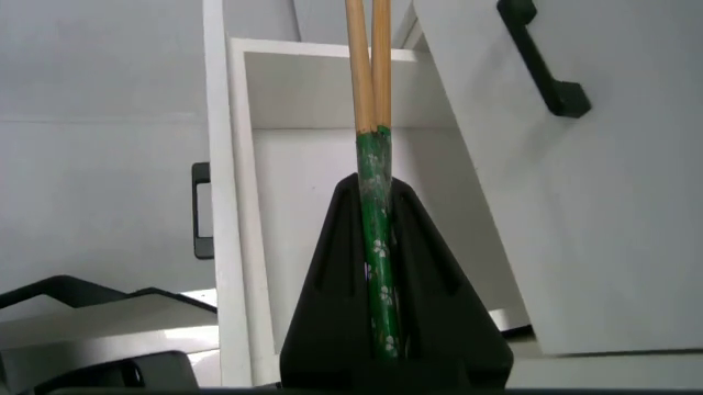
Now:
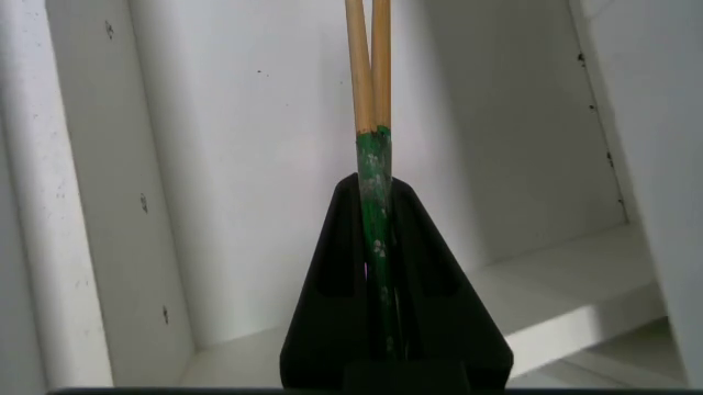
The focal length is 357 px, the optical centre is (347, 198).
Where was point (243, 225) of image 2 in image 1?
[300, 279]
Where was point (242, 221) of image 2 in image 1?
[299, 276]
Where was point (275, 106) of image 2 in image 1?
[323, 209]
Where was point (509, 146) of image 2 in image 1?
[469, 241]
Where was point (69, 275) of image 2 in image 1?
[258, 265]
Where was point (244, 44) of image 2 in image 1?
[307, 173]
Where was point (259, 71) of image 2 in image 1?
[315, 189]
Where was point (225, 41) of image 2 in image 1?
[297, 171]
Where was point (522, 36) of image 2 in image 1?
[474, 175]
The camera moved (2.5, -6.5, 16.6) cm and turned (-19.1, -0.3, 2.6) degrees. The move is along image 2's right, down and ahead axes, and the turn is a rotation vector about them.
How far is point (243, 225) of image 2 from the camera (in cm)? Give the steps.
Same point in image 1: (300, 279)
Lens distortion: small
Corrected for the turn = (300, 279) rotated by (19.1, 0.3, -2.6) degrees = (304, 160)
Parallax in y = 160 - 225 = -65 px
Pixels from centre = 160 - 198 = -38 px
Depth = (focal length * move down - pixels from centre * move ahead) / parallax = (357 * (-6.5) - (-38) * 16.6) / (-65) = (-2320.5 - (-630.8)) / (-65) = -1689.7 / (-65) = 26.0 cm
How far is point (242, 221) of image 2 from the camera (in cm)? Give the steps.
Same point in image 1: (299, 276)
Lens distortion: small
Corrected for the turn = (299, 276) rotated by (19.1, 0.3, -2.6) degrees = (303, 158)
Parallax in y = 158 - 221 = -63 px
Pixels from centre = 158 - 198 = -40 px
Depth = (focal length * move down - pixels from centre * move ahead) / parallax = (357 * (-6.5) - (-40) * 16.6) / (-63) = (-2320.5 - (-664)) / (-63) = -1656.5 / (-63) = 26.3 cm
